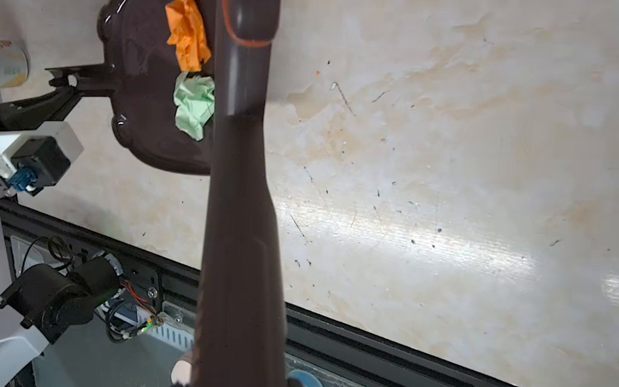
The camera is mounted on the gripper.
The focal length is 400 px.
Prompt: How far does pixel 478,120 lie from the point of view of this shot, in cm? Tell me briefly.
Response: From where the picture was taken, pixel 478,120 is about 34.8 centimeters away.

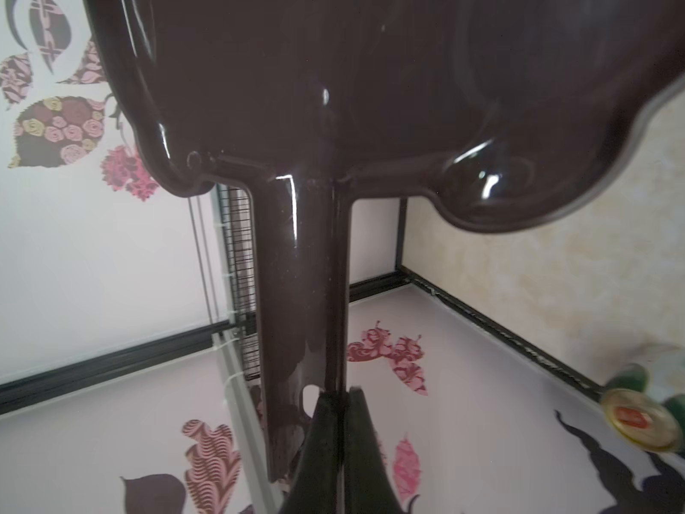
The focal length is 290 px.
Prompt: How far does pixel 461,437 lie from the point of view of this shot, in cm? Tell me briefly.
Response: From where the picture was taken, pixel 461,437 is about 42.2 centimeters away.

